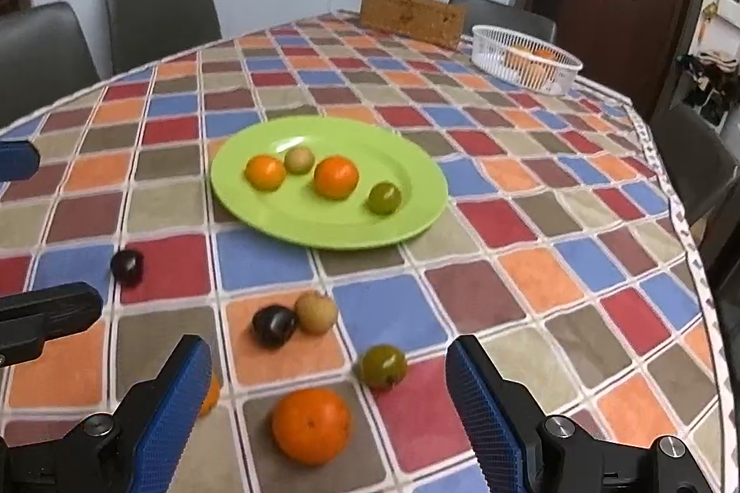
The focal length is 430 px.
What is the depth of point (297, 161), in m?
0.397
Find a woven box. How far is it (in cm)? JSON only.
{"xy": [412, 17], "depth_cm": 92.5}
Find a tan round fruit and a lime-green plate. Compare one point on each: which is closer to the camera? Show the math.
Tan round fruit: pixel (317, 313), depth ~ 26.1 cm
Lime-green plate: pixel (412, 227), depth ~ 34.0 cm
Comparison: 26.1 < 34.0
Closer: tan round fruit
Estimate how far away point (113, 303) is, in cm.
26.9
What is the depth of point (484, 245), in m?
0.362
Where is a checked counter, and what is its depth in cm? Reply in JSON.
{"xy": [564, 275], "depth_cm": 34.2}
